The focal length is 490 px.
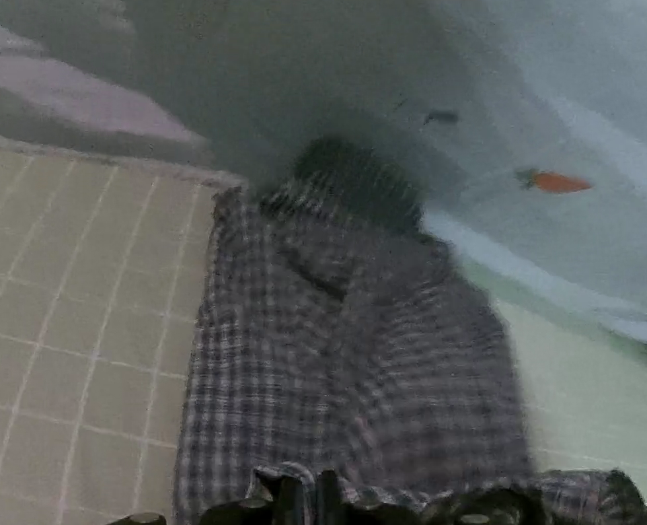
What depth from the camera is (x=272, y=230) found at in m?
0.379

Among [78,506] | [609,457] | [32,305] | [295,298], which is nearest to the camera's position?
[78,506]

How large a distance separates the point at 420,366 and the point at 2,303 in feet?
0.892

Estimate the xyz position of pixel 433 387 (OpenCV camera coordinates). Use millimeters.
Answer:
(69, 77, 295)

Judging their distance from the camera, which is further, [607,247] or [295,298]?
[607,247]

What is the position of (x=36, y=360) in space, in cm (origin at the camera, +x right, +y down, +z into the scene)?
(-16.3, 4.9, 24.0)

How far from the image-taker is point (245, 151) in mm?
441

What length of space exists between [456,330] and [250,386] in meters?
0.207

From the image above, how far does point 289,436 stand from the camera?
242 mm

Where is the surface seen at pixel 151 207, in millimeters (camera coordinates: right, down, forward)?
(-137, -48, 378)

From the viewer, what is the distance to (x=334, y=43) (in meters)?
0.355

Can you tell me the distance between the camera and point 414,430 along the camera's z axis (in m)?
0.263

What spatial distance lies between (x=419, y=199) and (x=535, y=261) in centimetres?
15.7

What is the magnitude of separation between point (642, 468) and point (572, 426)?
12.9 centimetres

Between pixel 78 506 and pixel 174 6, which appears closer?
pixel 78 506

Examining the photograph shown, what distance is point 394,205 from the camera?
1.575 feet

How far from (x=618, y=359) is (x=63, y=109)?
69.6 centimetres

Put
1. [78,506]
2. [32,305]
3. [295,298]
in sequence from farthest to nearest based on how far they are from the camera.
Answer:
[295,298]
[32,305]
[78,506]

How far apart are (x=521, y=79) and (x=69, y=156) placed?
0.372 m

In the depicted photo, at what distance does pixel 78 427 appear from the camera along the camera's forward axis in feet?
0.736

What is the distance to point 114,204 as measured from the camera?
0.363 m

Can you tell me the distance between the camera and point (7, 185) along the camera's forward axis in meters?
0.329

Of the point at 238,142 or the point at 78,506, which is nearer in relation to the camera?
the point at 78,506
